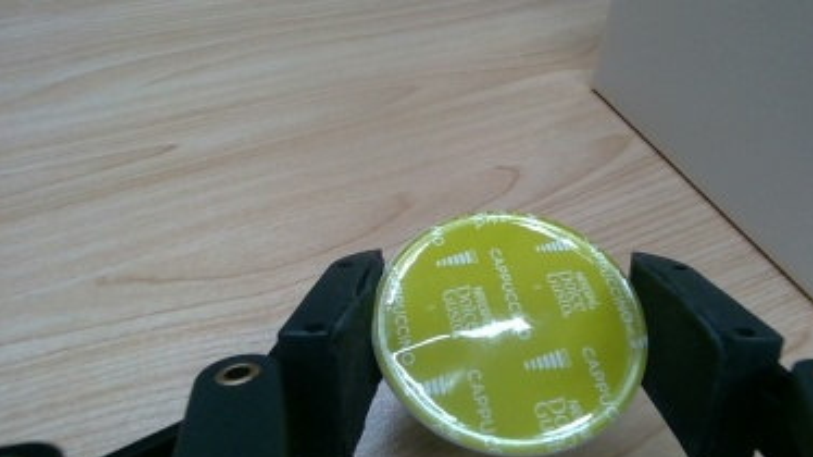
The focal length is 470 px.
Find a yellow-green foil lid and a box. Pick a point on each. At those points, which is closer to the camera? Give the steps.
Yellow-green foil lid: pixel (511, 334), depth: about 7.9 cm
Box: pixel (764, 88), depth: about 13.4 cm
Comparison: 7.9 < 13.4
Closer: yellow-green foil lid
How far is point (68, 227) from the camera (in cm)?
15.5
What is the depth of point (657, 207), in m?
0.165
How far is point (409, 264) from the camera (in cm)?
8.5
